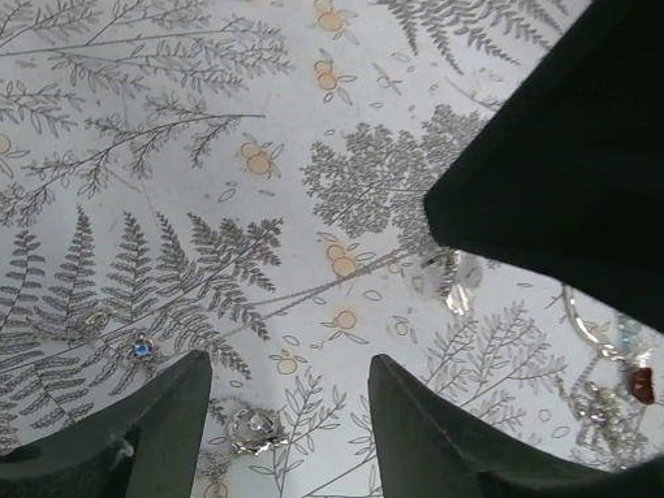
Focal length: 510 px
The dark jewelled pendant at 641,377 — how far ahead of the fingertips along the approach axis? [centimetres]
~5.1cm
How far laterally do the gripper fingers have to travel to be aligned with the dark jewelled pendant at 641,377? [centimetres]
17.8cm right
